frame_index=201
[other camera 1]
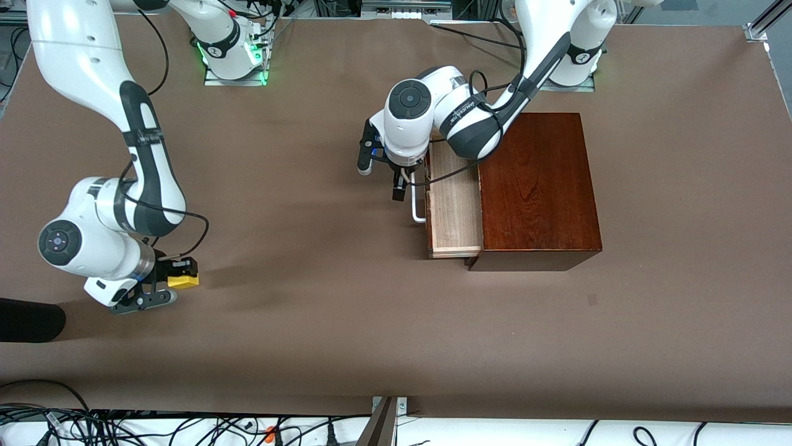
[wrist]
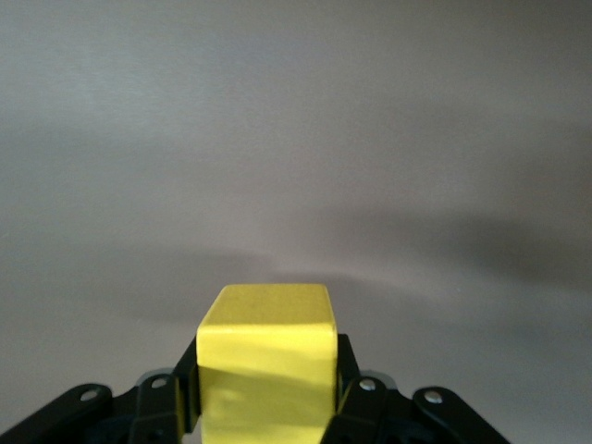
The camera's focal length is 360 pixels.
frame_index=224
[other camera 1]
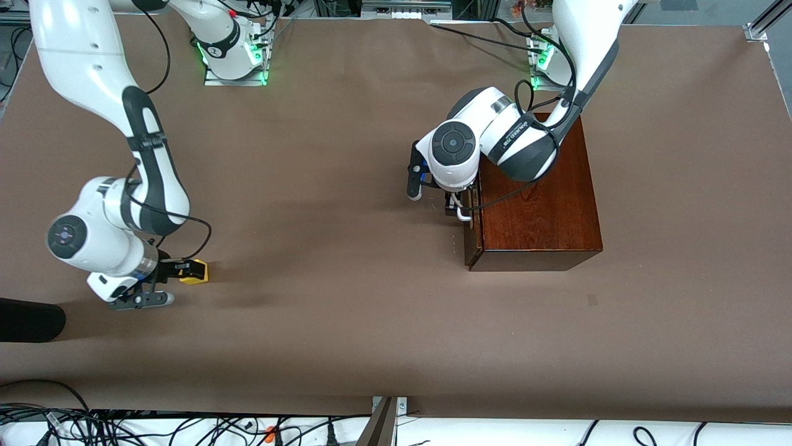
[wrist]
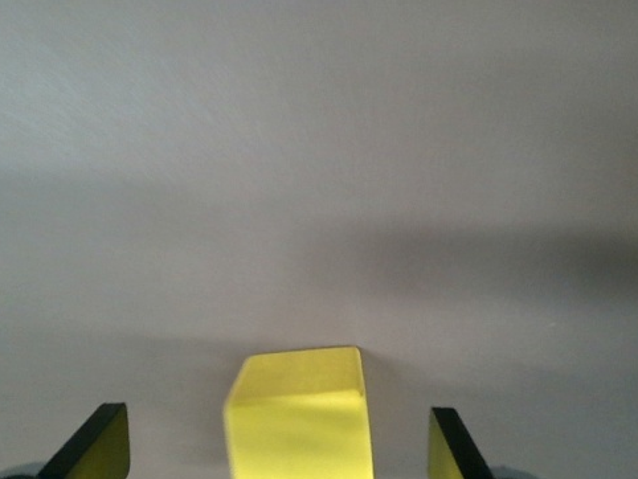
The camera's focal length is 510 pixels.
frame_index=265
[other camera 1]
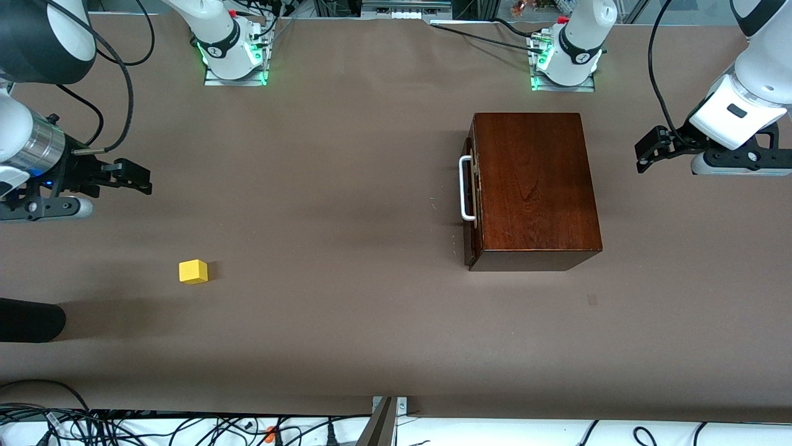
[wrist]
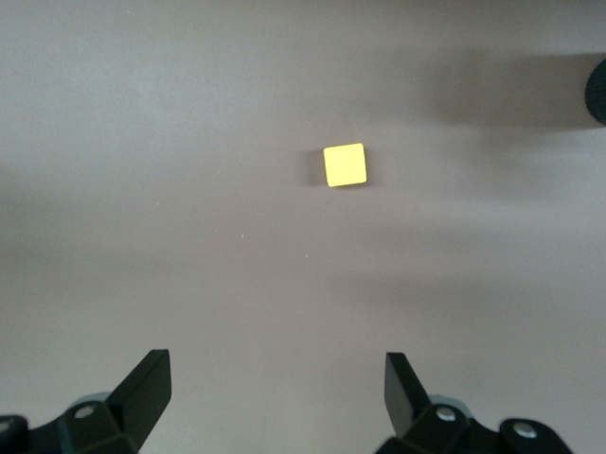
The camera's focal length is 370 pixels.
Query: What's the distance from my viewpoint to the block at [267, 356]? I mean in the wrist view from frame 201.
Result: The block at [267, 356] sits about 12.8cm away.
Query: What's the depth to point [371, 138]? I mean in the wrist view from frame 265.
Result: I'd estimate 50.8cm.
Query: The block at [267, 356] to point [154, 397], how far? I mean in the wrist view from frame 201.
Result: About 3.9cm, straight-line.
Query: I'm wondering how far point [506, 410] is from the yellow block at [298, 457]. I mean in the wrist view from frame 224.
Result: Best guess: 10.1cm.
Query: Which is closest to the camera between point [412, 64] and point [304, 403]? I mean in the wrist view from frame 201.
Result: The closer one is point [304, 403].
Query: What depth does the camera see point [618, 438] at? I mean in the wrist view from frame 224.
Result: 22.7cm from the camera.
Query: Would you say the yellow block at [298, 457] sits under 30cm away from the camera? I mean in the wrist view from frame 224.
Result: Yes.
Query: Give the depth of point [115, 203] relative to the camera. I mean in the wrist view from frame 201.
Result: About 22.5cm from the camera.
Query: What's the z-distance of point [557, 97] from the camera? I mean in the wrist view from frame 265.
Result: Close to 49.3cm.
